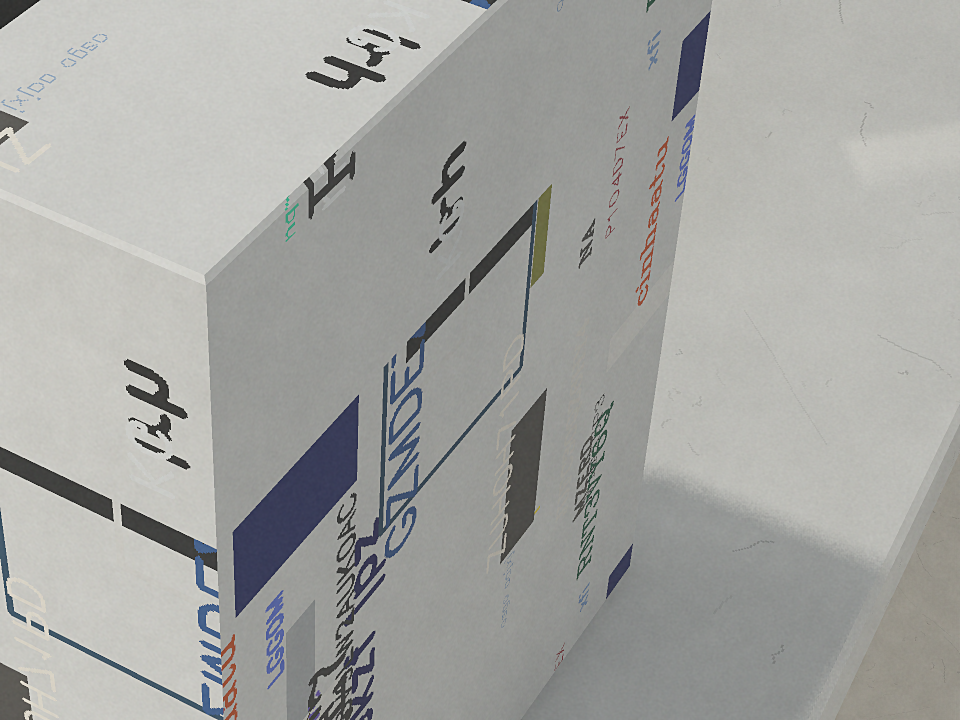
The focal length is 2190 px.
Input: The spot at x=72, y=274 is how far from the camera?
A) 29 cm
B) 57 cm
C) 14 cm
Output: A) 29 cm
Input: The spot at x=80, y=421 further away than the spot at x=529, y=690?
A) No
B) Yes
Output: A) No
Input: What depth would a depth sensor at the camera report for the spot at x=116, y=474?
A) 66 cm
B) 31 cm
C) 14 cm
Output: B) 31 cm
